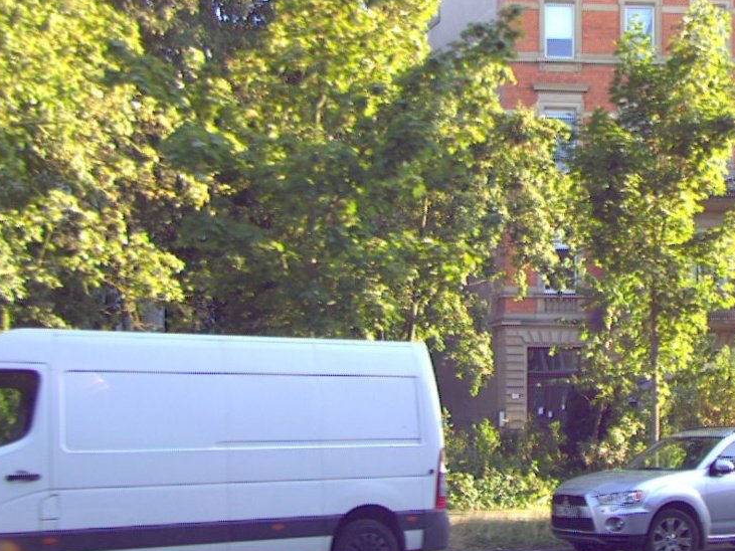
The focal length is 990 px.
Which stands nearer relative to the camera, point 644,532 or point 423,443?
point 423,443

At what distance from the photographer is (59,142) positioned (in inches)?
641

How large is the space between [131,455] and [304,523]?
1.71 m

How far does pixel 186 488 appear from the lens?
9113 mm

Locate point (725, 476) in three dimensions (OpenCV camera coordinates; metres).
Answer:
(4.40, 2.35, 11.64)

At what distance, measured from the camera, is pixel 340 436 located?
979 centimetres

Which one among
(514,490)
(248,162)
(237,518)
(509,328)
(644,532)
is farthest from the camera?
(509,328)

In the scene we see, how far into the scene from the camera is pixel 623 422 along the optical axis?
18888mm

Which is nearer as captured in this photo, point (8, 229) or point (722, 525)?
point (722, 525)

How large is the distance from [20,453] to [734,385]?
15.3 meters

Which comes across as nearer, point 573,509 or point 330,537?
point 330,537

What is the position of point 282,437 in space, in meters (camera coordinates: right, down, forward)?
(-0.81, 1.50, 9.56)

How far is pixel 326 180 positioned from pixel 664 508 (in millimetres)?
5426

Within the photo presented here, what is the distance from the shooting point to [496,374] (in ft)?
105

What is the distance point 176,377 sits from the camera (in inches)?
367

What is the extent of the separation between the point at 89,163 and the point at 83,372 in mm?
8094

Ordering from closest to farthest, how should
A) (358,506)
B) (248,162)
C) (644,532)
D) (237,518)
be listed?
1. (237,518)
2. (358,506)
3. (644,532)
4. (248,162)

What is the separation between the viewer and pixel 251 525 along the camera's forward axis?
928 centimetres

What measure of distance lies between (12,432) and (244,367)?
2106 millimetres

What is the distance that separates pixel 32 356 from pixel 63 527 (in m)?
1.44

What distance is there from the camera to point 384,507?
10.1 meters

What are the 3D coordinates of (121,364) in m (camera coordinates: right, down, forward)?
(-2.20, 0.78, 9.18)

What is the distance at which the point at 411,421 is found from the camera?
10.2 metres
